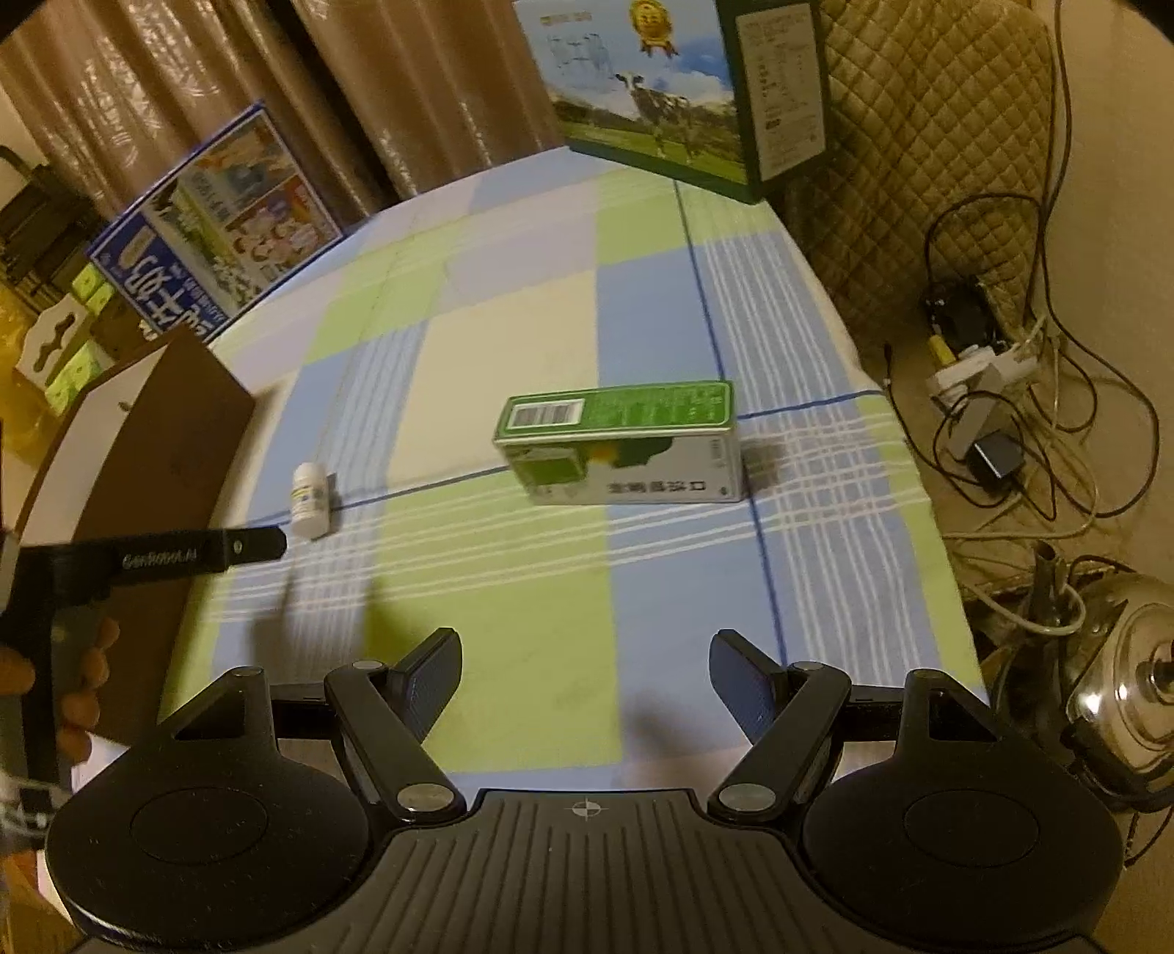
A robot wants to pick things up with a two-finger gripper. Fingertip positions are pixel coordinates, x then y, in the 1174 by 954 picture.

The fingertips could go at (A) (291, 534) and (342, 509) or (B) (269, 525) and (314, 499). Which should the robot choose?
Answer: A

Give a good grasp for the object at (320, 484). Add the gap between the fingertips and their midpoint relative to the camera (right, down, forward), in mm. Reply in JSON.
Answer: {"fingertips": [[288, 508], [351, 476]], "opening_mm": 60, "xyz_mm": [-188, -10, 353]}

